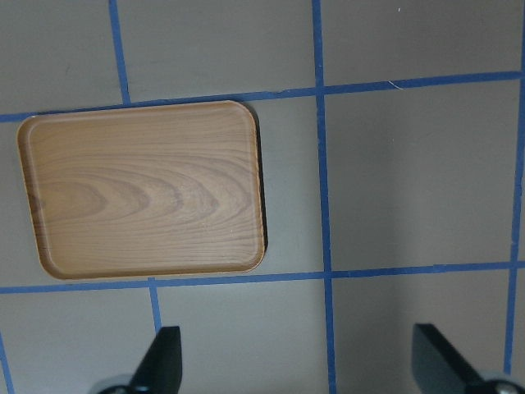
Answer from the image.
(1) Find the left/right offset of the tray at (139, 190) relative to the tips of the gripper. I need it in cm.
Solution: 18.1 cm left or so.
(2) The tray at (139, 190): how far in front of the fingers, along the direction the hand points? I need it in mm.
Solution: Approx. 349 mm.
